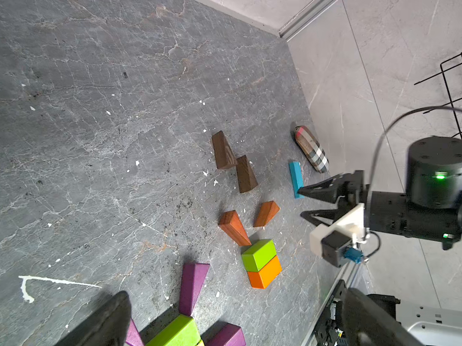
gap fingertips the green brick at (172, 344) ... 20.3 cm
